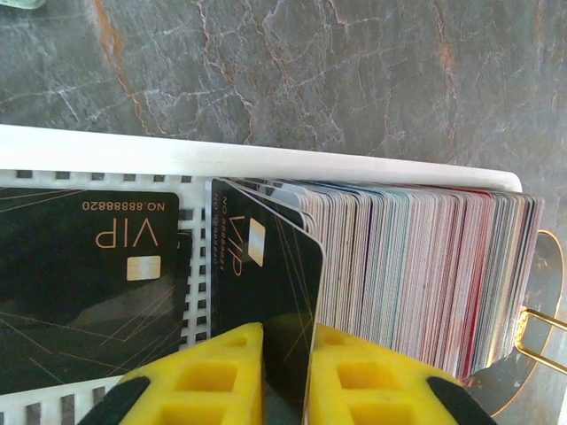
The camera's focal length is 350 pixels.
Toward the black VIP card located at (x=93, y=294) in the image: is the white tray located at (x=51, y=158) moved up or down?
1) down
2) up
1
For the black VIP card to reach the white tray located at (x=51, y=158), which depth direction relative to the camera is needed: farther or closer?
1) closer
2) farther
1
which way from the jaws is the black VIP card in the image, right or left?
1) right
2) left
2
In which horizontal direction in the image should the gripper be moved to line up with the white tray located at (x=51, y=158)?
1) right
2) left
2
